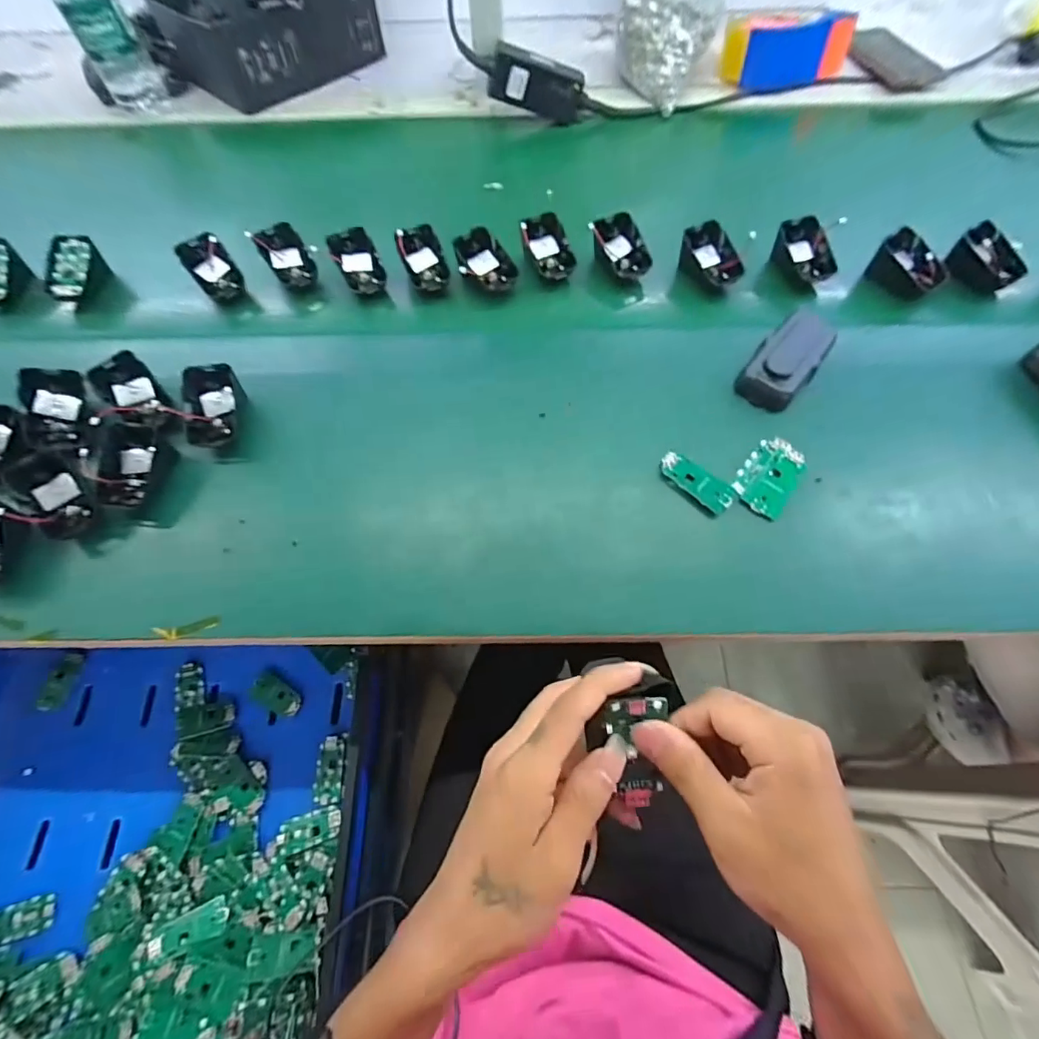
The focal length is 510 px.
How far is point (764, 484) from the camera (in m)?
0.412
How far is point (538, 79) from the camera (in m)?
0.618
